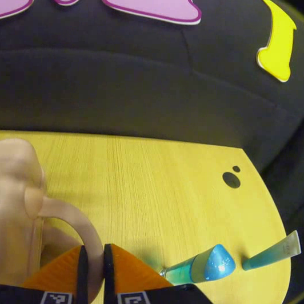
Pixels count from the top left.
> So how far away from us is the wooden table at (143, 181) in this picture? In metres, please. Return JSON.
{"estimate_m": 0.355}
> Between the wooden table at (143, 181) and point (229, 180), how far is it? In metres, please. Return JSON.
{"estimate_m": 0.226}
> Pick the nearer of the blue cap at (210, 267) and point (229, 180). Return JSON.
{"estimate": "blue cap at (210, 267)"}
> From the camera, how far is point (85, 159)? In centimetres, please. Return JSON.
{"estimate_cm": 35.7}
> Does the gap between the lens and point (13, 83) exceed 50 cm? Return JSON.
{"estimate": false}
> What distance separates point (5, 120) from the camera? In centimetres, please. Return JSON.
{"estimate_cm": 30.1}
